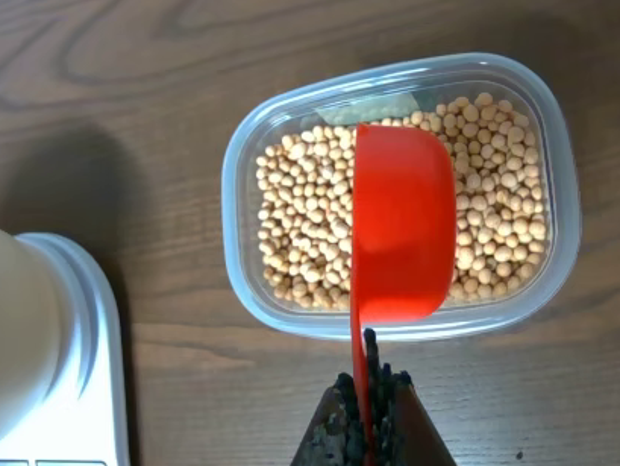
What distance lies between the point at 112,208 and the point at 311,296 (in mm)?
204

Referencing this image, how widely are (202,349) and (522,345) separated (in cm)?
20.2

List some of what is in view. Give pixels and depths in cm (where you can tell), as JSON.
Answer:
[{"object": "tub", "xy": [552, 140], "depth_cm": 19.0}, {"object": "red scoop", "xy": [402, 214]}, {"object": "beans", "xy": [299, 233], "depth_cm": 24.8}]

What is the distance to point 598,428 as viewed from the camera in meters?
0.23

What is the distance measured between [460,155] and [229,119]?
177 millimetres

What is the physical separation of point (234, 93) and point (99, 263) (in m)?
0.16

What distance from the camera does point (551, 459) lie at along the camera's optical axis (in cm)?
23.8

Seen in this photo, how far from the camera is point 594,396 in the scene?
0.762 ft

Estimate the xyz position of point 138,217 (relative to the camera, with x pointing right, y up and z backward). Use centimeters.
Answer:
(-12.2, 1.1, -36.6)

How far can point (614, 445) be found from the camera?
0.23 meters

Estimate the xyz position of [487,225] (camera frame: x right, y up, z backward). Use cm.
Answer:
(7.7, 0.3, -20.8)

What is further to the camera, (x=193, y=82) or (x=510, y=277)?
(x=193, y=82)

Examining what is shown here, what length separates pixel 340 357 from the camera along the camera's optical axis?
0.29 m

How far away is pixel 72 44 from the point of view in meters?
0.41

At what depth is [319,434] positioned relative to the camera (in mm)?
78

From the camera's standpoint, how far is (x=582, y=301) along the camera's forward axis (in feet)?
0.78

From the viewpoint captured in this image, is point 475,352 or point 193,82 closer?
point 475,352

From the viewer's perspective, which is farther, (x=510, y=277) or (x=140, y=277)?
(x=140, y=277)
